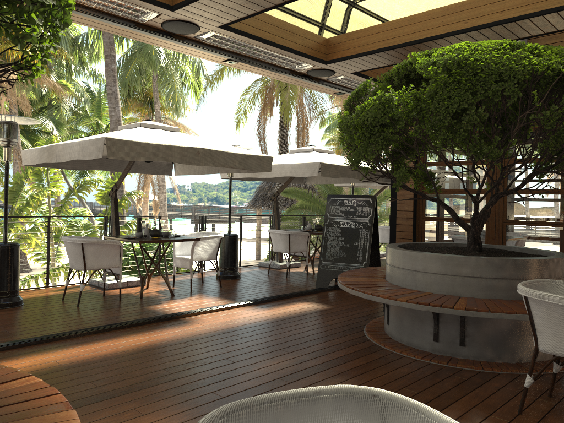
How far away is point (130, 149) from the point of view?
16.7 feet

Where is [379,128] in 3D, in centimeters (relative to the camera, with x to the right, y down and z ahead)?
(75, -57, 377)

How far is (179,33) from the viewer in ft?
16.3

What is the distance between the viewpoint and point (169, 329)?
4.75 meters

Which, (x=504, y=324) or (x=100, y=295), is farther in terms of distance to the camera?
(x=100, y=295)

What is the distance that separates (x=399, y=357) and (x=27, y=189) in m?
12.0

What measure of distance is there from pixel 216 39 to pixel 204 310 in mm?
2926

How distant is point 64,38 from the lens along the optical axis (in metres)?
20.4

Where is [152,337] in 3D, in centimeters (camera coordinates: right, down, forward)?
(-117, 123, 443)

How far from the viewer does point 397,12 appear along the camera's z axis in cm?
663

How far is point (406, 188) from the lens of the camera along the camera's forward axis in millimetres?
4681

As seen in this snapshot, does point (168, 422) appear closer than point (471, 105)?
Yes

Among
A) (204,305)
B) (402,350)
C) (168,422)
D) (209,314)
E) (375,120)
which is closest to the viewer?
(168,422)

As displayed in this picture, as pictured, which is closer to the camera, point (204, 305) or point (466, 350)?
point (466, 350)

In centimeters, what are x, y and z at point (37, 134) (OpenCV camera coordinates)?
(-1551, -428, 3094)

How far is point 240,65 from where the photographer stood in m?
6.17

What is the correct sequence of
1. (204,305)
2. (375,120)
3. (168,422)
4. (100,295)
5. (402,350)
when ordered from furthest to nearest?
(100,295)
(204,305)
(402,350)
(375,120)
(168,422)

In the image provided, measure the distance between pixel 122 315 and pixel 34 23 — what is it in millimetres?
4555

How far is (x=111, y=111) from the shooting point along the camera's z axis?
13804 mm

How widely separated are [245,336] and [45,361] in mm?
1677

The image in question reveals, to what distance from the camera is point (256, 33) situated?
5.16 m

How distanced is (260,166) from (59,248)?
924cm

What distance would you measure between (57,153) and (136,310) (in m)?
2.05
